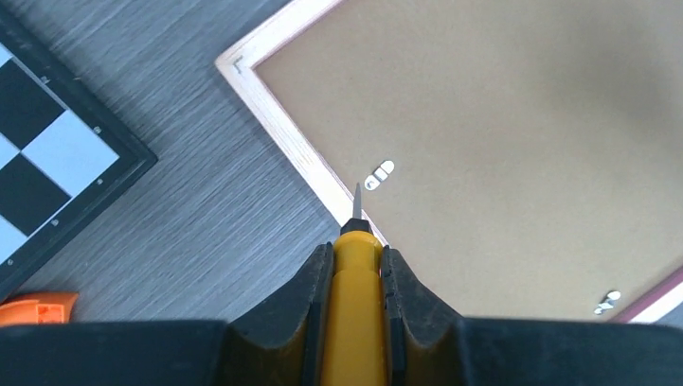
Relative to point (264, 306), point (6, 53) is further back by 137 millimetres.
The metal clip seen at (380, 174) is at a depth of 269 millimetres.
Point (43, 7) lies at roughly 240 millimetres from the camera.
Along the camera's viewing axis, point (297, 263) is 284 millimetres out.
